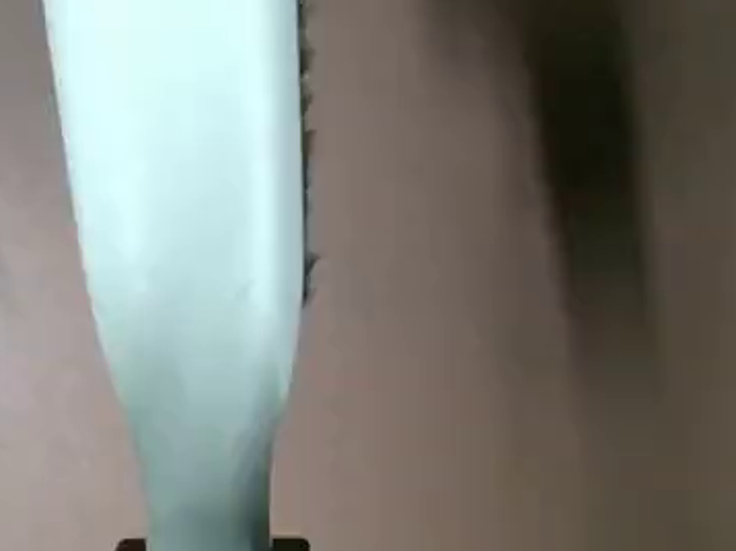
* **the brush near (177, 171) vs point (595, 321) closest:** the brush near (177, 171)
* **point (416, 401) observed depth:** 31.9 cm
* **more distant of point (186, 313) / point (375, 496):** point (375, 496)
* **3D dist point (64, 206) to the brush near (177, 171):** 20.9 cm
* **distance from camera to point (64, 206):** 28.6 cm
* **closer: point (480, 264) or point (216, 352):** point (216, 352)
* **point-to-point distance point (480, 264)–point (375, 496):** 10.8 cm
